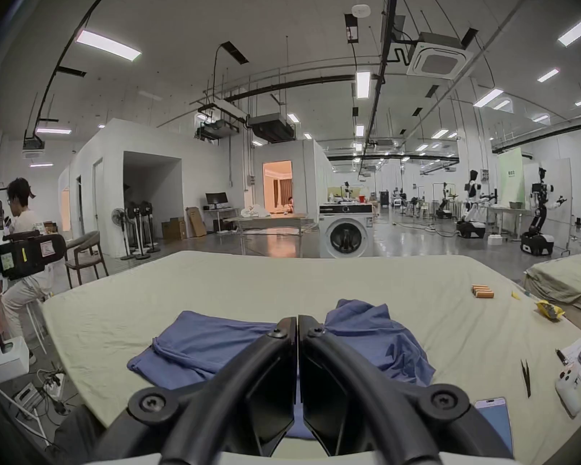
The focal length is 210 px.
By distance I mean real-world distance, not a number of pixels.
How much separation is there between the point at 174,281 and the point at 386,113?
10.130 m

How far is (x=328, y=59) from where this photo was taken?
4712 millimetres

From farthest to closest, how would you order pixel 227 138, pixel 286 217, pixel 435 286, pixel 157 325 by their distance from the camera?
pixel 227 138, pixel 286 217, pixel 435 286, pixel 157 325

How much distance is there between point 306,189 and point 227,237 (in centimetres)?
328.2

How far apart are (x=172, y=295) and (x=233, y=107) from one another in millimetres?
5341

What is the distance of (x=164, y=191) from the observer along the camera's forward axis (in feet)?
18.334

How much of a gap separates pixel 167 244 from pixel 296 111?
25.526 ft

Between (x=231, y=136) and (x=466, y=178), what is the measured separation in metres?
8.446

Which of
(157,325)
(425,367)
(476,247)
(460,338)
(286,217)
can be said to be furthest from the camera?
(476,247)

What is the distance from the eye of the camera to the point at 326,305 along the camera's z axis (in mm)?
650

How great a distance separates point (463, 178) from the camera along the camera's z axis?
205.27 inches

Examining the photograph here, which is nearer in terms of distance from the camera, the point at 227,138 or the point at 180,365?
the point at 180,365

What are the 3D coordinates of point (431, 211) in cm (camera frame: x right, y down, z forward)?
(581.8, -84.3, 712.7)

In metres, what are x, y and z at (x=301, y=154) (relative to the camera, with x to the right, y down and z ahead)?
(0.395, -2.808, 7.061)

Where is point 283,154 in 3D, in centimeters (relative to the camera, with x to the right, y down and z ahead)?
(-29.1, -289.1, 725.1)

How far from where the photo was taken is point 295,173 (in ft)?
23.756

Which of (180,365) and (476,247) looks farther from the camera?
(476,247)

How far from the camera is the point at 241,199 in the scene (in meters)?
7.105

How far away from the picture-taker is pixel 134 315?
1.814 feet

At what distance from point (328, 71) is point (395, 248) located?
19.473ft

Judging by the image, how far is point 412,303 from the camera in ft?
1.892

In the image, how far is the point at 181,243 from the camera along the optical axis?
4.974 meters

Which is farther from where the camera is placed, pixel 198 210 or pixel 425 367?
pixel 198 210
